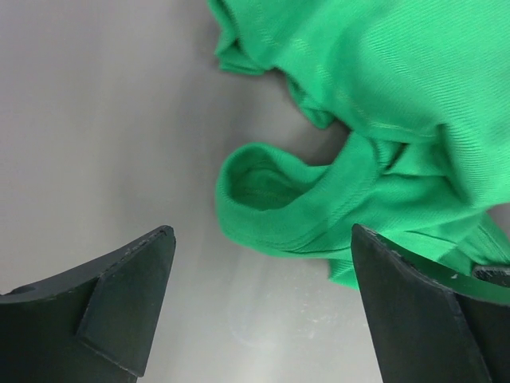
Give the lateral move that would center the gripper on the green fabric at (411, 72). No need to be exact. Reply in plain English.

The side offset from the fingertips to the green fabric works out to 0.07 m right.

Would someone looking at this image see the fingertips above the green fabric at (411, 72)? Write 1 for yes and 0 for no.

0.

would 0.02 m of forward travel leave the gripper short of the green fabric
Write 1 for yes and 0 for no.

1

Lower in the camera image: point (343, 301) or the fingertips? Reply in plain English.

In the camera image, point (343, 301) appears lower than the fingertips.

